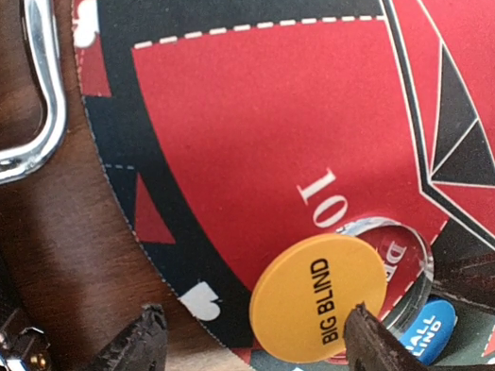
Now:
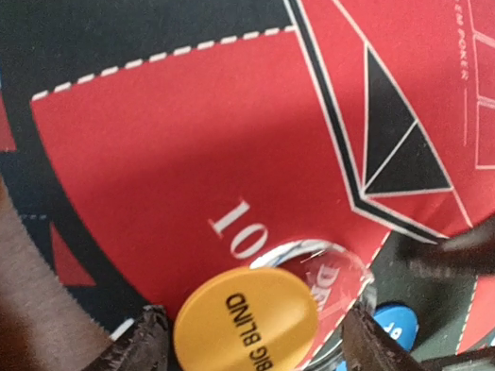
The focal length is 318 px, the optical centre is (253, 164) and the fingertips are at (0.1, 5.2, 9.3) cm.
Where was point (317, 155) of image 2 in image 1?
[396, 137]
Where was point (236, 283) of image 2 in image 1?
[322, 248]
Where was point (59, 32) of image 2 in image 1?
out of view
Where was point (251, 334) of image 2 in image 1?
[326, 301]
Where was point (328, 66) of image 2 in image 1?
[410, 57]
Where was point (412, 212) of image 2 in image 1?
[467, 204]
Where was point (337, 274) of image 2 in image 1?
[404, 252]
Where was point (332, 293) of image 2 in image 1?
[397, 270]
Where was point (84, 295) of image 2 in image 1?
[160, 253]
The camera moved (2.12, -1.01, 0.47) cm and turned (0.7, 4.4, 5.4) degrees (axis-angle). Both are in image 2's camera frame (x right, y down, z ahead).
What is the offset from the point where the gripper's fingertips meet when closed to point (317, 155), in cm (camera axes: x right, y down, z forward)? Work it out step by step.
Same point in image 1: (396, 137)
Lens distortion: too large to triangulate
Estimated depth ≈ 10.8 cm
Right of the camera = (x − centre x) × depth ÷ focal length = (317 − 253) × 10.8 ÷ 318 = 2.2 cm
Down from the camera = (y − centre y) × depth ÷ focal length = (155 − 164) × 10.8 ÷ 318 = -0.3 cm
Offset = (right, down, depth) − fingertips = (2.2, -0.3, 10.8) − (0.1, 5.2, 9.3) = (2.1, -5.5, 1.5) cm
Is that point where the fingertips would close? no
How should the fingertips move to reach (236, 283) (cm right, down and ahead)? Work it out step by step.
Same point in image 1: (322, 248)
Lens distortion: small
With the camera's turn undone = (322, 248) rotated by (-0.7, -4.4, -5.4) degrees = (305, 245)
Shift in x = 305 − 236 = 69 px
Pixels from centre = 305 − 253 = 52 px
Depth = (focal length × move right − pixels from centre × move ahead) ÷ shift = (318 × 2.12 − 52 × 0.47) ÷ 69 = (674.16 − 24.44) ÷ 69 = 649.72 ÷ 69 = 9.4 cm
Right of the camera ≈ -0.5 cm
Down from the camera ≈ 3.7 cm
Offset = (right, down, depth) − fingertips = (-0.5, 3.7, 9.4) − (0.1, 5.2, 9.3) = (-0.6, -1.5, 0.1) cm
Is that point where the fingertips would close? maybe
